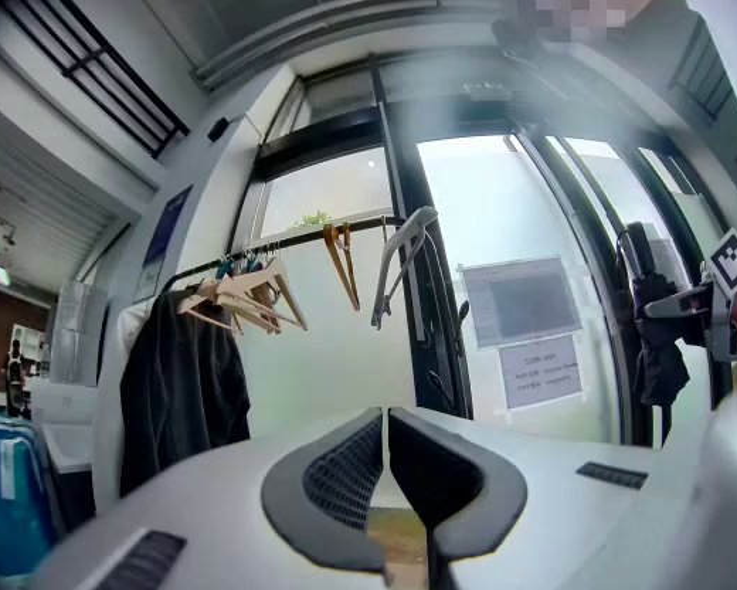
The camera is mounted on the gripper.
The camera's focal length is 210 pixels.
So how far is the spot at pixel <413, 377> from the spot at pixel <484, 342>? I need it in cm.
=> 27.0
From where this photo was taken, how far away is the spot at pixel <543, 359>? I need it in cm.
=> 57.2
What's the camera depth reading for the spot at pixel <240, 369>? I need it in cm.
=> 68.3
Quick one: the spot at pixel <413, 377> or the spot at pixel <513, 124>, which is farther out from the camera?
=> spot at pixel <513, 124>
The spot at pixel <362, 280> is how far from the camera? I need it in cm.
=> 85.8
